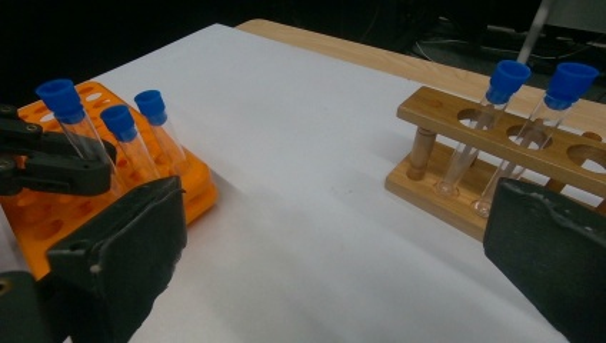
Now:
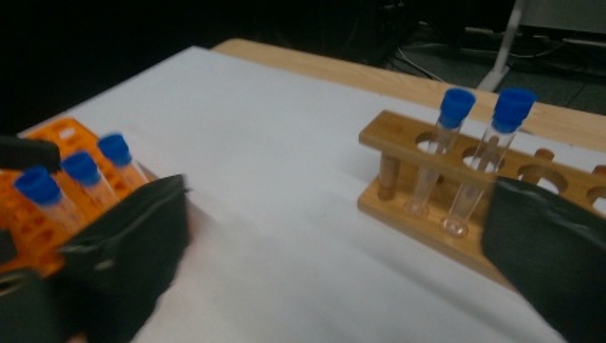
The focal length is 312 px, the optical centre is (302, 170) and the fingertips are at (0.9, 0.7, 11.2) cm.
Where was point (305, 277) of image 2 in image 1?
[329, 251]
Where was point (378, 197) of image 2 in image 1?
[407, 177]
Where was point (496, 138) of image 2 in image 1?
[541, 119]
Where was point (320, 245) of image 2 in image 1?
[346, 220]
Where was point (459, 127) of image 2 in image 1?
[506, 105]
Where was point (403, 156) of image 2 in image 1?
[445, 130]
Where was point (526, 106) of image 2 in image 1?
[587, 80]
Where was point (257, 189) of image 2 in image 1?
[282, 163]
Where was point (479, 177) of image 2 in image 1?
[526, 154]
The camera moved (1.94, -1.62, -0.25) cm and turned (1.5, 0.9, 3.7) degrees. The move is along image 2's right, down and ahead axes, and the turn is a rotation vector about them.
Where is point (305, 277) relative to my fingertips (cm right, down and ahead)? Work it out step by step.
Match in image 1: (329, 251)
Lens distortion: small
With the camera's turn undone = (329, 251) rotated by (-1.5, -0.9, -3.7) degrees = (330, 258)
Parallax in x = 330 - 305 = 25 px
Pixels from centre = 330 - 302 = 28 px
Depth = (focal length · move right - pixels from centre · move ahead) / parallax = (312 · 1.94 - 28 · (-0.25)) / 25 = (605.28 - (-7)) / 25 = 612.28 / 25 = 24.5 cm
Right of the camera = (x - centre x) · depth / focal length = (305 - 302) · 24.5 / 312 = 0.2 cm
Down from the camera = (y - centre y) · depth / focal length = (277 - 170) · 24.5 / 312 = 8.4 cm
From the fingertips = (right, down, depth) - fingertips = (0.2, 8.4, 24.5) - (0.9, 0.7, 11.2) = (-0.7, 7.7, 13.3) cm
Between the fingers? no
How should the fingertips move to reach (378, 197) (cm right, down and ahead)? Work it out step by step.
Match in image 1: (407, 177)
Lens distortion: small
With the camera's turn undone = (407, 177) rotated by (-1.5, -0.9, -3.7) degrees = (402, 179)
Parallax in x = 402 - 378 = 24 px
Pixels from centre = 402 - 302 = 100 px
Depth = (focal length · move right - pixels from centre · move ahead) / parallax = (312 · 1.94 - 100 · (-0.25)) / 24 = (605.28 - (-25)) / 24 = 630.28 / 24 = 26.3 cm
Right of the camera = (x - centre x) · depth / focal length = (378 - 302) · 26.3 / 312 = 6.4 cm
Down from the camera = (y - centre y) · depth / focal length = (197 - 170) · 26.3 / 312 = 2.3 cm
From the fingertips = (right, down, depth) - fingertips = (6.4, 2.3, 26.3) - (0.9, 0.7, 11.2) = (5.5, 1.6, 15.1) cm
Between the fingers? no
